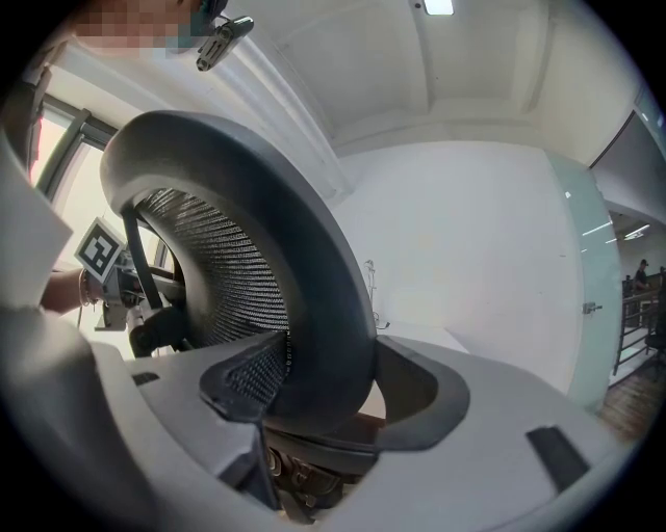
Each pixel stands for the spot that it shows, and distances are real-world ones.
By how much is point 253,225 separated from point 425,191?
1395mm

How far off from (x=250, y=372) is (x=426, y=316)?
1150 millimetres

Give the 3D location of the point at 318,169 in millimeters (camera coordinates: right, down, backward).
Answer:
(-121, -758, -1177)

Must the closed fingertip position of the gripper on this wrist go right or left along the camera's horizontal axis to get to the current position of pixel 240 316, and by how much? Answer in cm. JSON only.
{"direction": "left", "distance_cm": 7.2}

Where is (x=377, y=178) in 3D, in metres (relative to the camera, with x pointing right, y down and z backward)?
(0.399, -0.774, -1.318)

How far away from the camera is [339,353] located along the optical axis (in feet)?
0.275

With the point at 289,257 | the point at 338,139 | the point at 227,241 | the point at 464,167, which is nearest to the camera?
the point at 289,257

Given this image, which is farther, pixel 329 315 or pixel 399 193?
pixel 399 193

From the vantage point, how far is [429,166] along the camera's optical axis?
1.115 meters

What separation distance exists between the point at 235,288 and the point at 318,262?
3.34 inches

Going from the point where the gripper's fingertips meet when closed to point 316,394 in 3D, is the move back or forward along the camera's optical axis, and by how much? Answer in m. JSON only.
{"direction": "back", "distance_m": 0.018}

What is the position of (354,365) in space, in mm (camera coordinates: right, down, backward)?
(12, 62, -84)

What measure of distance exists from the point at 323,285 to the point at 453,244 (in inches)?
47.81

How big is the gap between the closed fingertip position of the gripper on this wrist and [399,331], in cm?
92.7

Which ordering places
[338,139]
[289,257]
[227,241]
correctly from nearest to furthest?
[289,257], [227,241], [338,139]

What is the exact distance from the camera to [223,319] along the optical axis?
125 millimetres

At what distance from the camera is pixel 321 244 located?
76 mm

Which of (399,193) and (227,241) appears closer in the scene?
(227,241)

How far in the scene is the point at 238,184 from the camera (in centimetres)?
6.6

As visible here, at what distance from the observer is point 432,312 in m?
0.931

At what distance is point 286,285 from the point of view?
3.29 inches

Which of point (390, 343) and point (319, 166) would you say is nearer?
point (390, 343)

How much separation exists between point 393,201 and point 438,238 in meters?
0.469

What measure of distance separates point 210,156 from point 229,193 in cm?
2.4

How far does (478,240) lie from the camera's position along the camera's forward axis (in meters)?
0.865

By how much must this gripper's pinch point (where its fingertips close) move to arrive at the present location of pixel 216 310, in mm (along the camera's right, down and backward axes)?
(-103, -8, -18)

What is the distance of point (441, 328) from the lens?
86.3 centimetres
